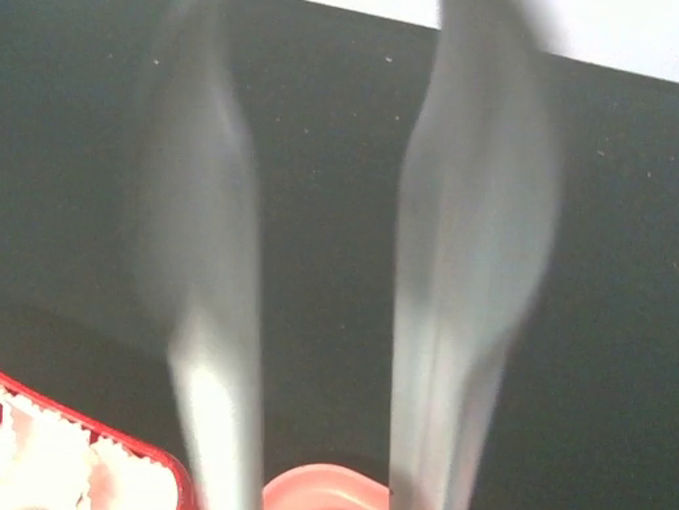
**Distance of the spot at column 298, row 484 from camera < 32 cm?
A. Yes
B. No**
A

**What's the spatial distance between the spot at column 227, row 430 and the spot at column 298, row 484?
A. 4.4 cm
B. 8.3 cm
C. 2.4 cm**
A

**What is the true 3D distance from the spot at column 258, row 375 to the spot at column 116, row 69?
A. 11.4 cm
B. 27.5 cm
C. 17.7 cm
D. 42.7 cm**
B

